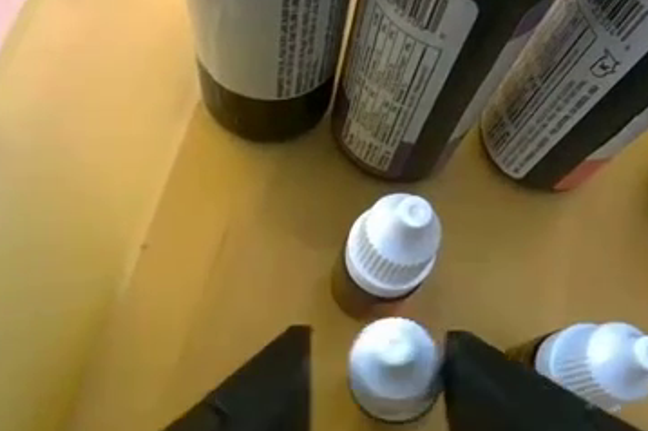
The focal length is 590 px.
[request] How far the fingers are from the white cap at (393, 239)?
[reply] 0.023 meters
